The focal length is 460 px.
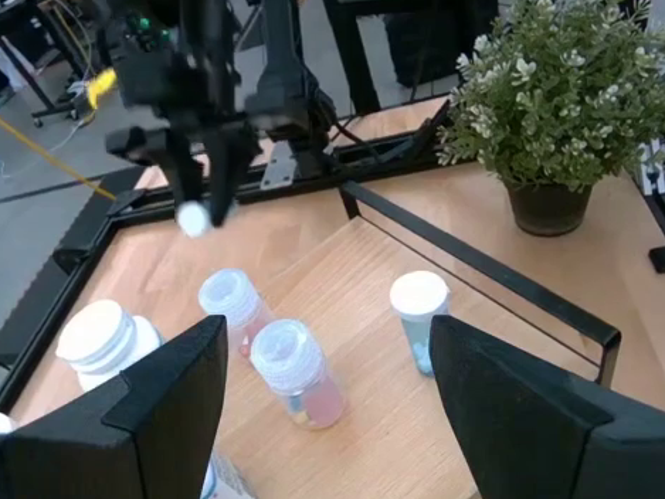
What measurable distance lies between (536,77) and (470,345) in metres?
0.333

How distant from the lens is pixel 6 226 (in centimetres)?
296.6

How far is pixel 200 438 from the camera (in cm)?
8.0

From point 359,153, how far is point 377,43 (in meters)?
2.052

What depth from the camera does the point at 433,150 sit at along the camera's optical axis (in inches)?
23.90

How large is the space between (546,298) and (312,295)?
0.499ft

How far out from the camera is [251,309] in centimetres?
26.9

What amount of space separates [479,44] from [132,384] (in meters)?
0.466

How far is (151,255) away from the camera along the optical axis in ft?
2.220

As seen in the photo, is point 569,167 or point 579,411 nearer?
point 579,411

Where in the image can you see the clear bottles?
(291,367)

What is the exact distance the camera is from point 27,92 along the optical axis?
4.766 m

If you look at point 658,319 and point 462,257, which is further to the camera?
point 658,319

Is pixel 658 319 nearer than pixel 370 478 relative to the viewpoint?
No

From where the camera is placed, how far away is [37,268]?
7.981 feet

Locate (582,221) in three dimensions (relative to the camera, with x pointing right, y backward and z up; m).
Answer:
(0.251, -0.487, 0.028)

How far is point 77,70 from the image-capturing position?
173.59 inches

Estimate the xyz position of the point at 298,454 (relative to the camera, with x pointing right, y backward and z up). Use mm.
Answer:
(-19, -248, -112)
